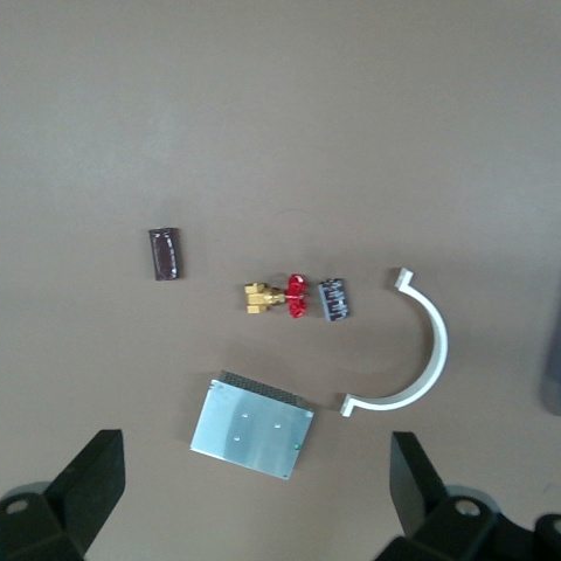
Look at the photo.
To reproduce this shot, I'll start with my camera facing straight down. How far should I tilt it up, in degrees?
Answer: Around 9 deg.
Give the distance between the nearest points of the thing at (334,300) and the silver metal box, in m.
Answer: Around 0.105 meters.
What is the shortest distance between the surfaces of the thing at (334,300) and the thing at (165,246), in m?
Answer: Around 0.165 meters.
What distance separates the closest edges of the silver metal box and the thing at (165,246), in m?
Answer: Around 0.130 meters.
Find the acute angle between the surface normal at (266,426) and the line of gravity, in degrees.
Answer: Around 0 deg.
